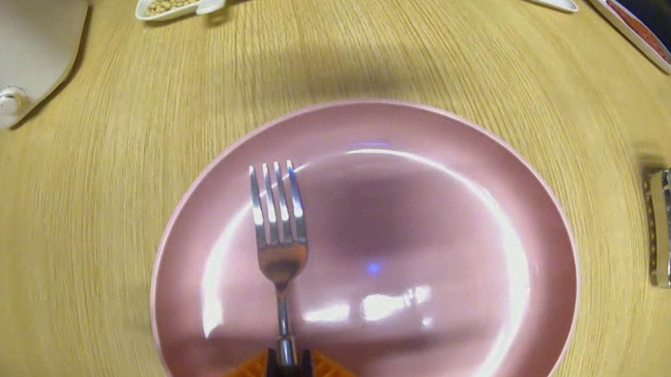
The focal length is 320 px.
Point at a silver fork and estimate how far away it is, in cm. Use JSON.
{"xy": [277, 231], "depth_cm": 15.6}
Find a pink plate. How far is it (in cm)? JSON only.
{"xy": [432, 294], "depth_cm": 14.7}
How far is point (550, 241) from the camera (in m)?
0.12
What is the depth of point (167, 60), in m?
0.20
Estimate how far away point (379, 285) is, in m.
0.15
